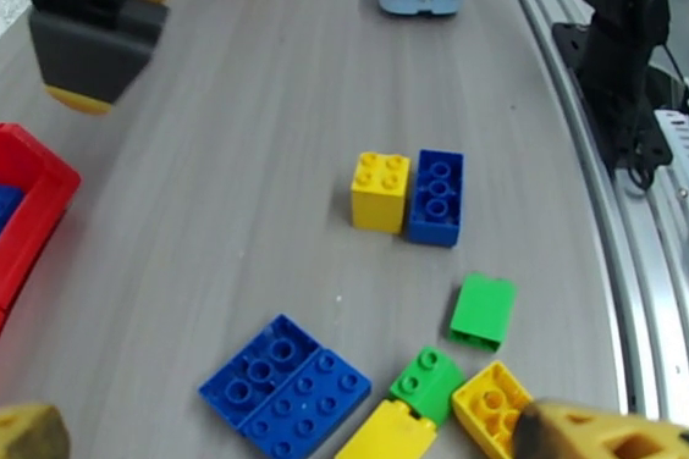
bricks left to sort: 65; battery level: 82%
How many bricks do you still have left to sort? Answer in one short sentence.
I have 65 bricks left to sort.
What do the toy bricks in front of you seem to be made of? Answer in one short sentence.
They seem to be made of plastic.
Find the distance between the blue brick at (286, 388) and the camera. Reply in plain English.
The estimated depth of the blue brick at (286, 388) from the camera is 24.7 centimeters.
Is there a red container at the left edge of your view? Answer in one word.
Yes
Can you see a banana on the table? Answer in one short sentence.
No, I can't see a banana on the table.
